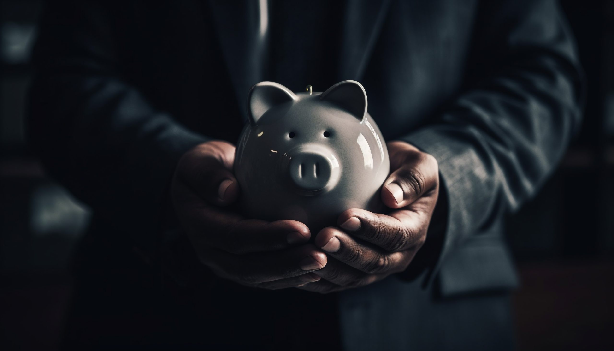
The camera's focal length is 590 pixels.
Operator: I need the width of the white ceramic piggy bank. In millimetres, please.
Robot: About 113 mm.
